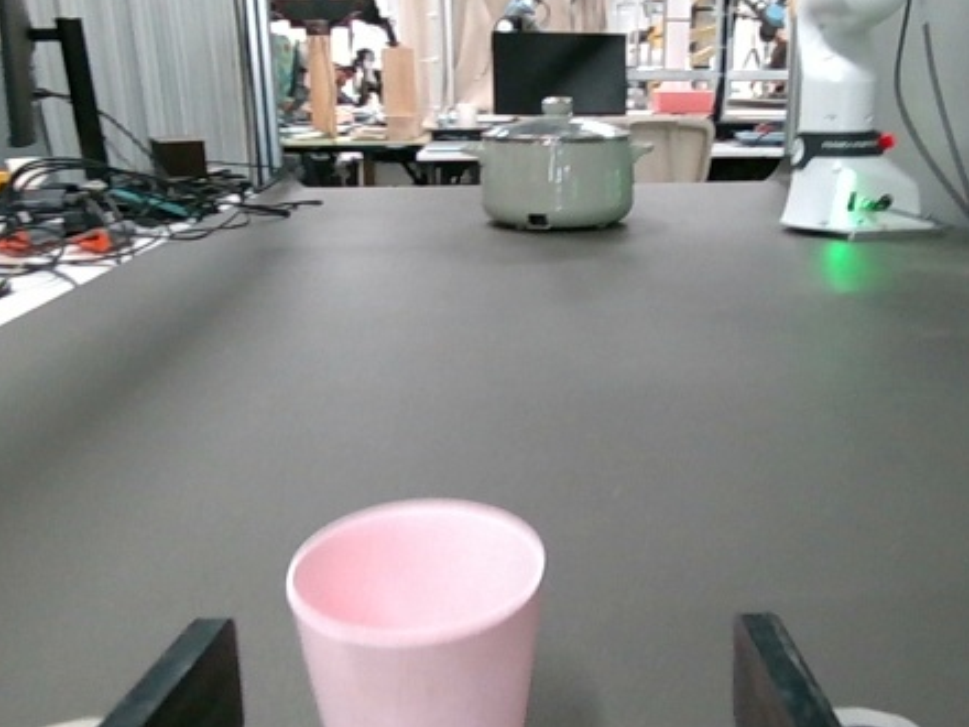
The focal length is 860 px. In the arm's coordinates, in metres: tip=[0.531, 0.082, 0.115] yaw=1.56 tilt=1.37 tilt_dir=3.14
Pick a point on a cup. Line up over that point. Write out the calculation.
Cup: pixel (415, 595)
Where the gripper would land: below the image
Gap right in the image ≈ -0.035 m
Gap up in the image ≈ 0.113 m
Image right, in the arm's axes = (cos(yaw), sin(yaw)) = (cos(1.56), sin(1.56)) = (0.011, 1.000)
Image up, in the arm's axes = (-sin(yaw), cos(yaw)) = (-1.000, 0.011)
Move = gap right × image right + gap up × image up = -0.035 × (0.011, 1.000) + 0.113 × (-1.000, 0.011) = (-0.113, -0.034) m
New position = tip + move = (0.531, 0.082) + (-0.113, -0.034) = (0.418, 0.048) m
Length of the move = √((-0.113)² + (-0.034)²) = 0.118 m
Lined up already (within 0.02 m)? 0.118 ≥ 0.02, so no
